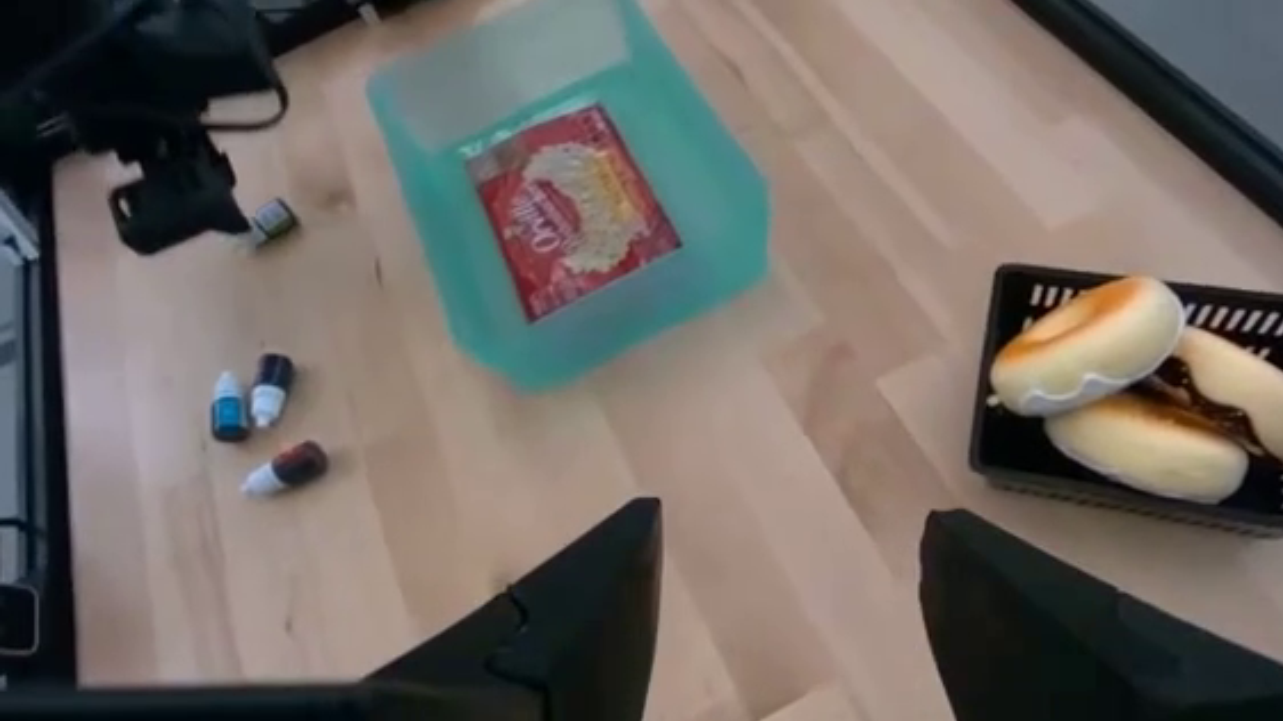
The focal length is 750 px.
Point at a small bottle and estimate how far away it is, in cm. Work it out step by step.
Position in the image: (302, 464)
Endpoints: (246, 492), (325, 452)
Size in the image = sqrt((325 - 246)^2 + (492 - 452)^2) = 89 px
Real size ≈ 5.1 cm
Depth = focal length * real size / size in the image = 750 * 5.1 / 89 = 43.0 cm
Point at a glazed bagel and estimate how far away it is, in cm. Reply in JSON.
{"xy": [1099, 343], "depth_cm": 30.1}
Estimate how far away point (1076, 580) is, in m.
0.078
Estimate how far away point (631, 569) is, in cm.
8.2
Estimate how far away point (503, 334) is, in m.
0.451
